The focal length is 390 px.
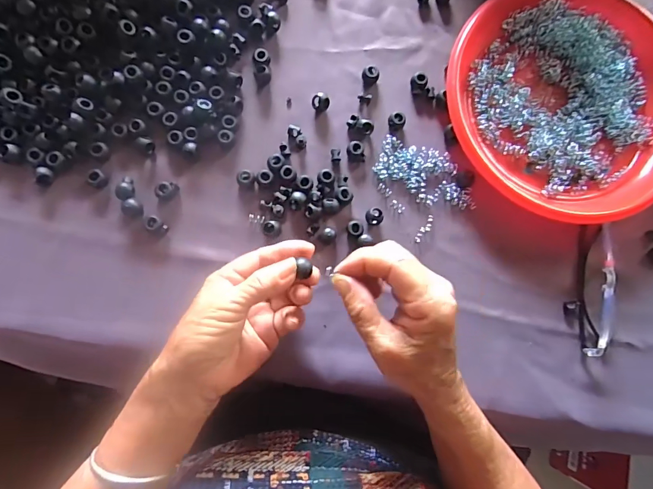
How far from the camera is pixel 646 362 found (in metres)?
0.363

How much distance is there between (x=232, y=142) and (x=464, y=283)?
240 millimetres

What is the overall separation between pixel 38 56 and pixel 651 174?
1.731 ft

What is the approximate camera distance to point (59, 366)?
0.374m

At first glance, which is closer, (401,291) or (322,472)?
(401,291)

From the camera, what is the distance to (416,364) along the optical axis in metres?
0.243

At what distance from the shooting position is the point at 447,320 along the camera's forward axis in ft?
0.759

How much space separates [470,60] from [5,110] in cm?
39.3

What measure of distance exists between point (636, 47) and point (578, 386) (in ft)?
1.066

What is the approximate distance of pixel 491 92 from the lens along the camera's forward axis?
36.6 centimetres

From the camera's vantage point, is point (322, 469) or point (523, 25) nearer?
point (322, 469)

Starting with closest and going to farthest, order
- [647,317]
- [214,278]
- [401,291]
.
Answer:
[401,291] < [214,278] < [647,317]

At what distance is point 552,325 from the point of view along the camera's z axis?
0.356 metres

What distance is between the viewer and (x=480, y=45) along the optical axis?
36.8 cm

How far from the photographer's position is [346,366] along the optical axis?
1.058ft

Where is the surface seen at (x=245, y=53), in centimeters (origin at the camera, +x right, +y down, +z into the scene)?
(-7.1, -16.8, 35.0)

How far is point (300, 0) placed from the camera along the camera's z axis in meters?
0.367

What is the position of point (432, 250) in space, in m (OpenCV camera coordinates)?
(0.096, 0.006, 0.350)

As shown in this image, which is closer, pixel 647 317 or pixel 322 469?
pixel 322 469

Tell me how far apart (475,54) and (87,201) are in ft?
1.198

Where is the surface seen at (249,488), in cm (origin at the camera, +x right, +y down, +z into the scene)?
(-5.5, 17.4, 27.0)

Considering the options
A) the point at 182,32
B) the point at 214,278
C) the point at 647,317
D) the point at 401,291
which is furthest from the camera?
the point at 647,317

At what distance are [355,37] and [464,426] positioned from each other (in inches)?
13.43
